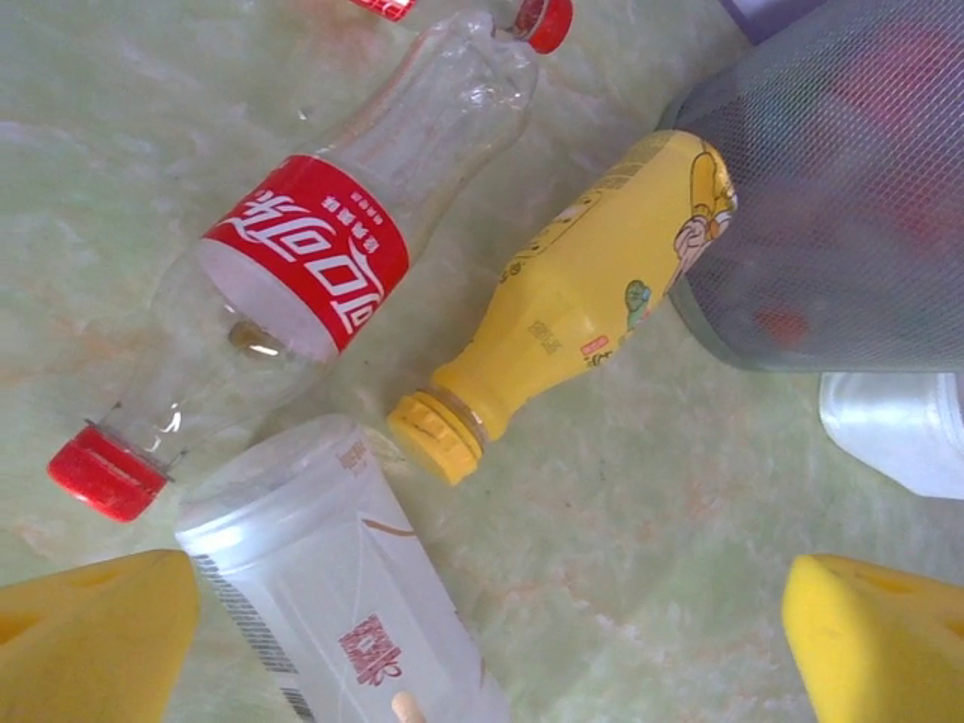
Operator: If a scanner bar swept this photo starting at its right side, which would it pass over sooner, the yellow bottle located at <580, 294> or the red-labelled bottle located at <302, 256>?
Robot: The yellow bottle.
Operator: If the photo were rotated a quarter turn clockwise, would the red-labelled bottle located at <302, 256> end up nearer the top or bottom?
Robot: Top.
